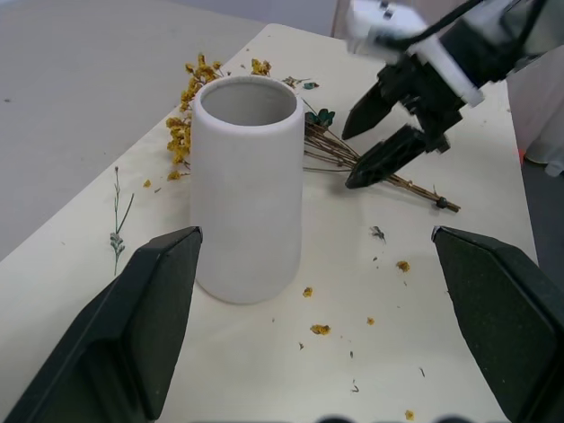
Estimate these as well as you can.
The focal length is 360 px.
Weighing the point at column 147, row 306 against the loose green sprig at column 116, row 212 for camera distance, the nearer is the point at column 147, row 306.
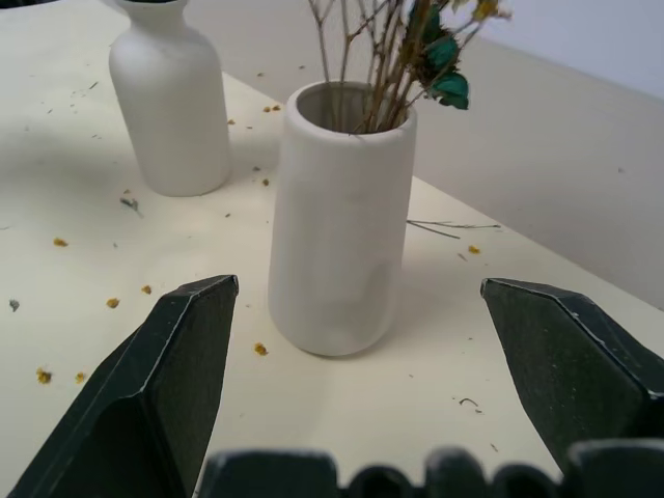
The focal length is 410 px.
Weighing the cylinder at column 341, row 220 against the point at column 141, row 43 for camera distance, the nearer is the cylinder at column 341, row 220.
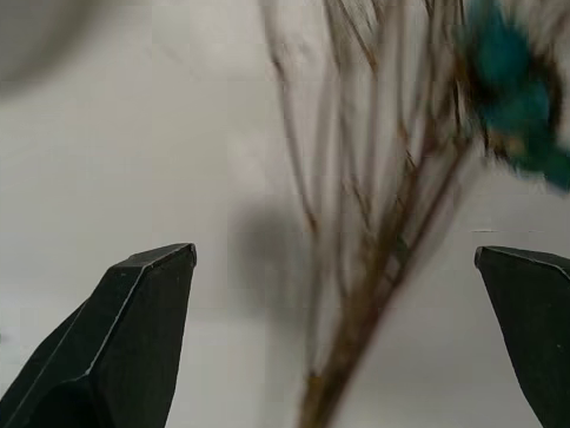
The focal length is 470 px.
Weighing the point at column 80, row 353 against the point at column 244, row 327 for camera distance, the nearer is the point at column 80, row 353.
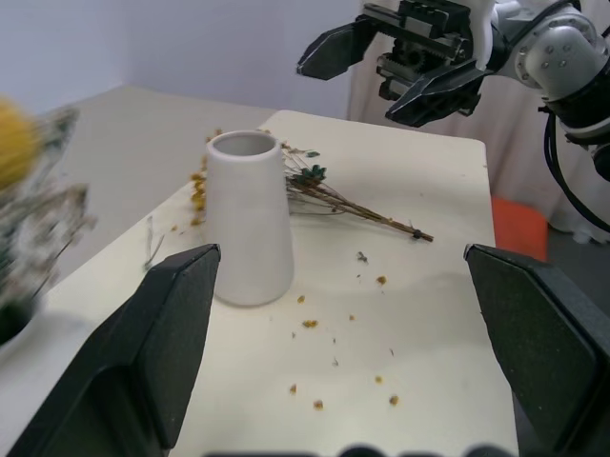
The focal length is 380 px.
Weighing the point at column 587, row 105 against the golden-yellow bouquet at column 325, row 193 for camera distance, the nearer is the point at column 587, row 105.
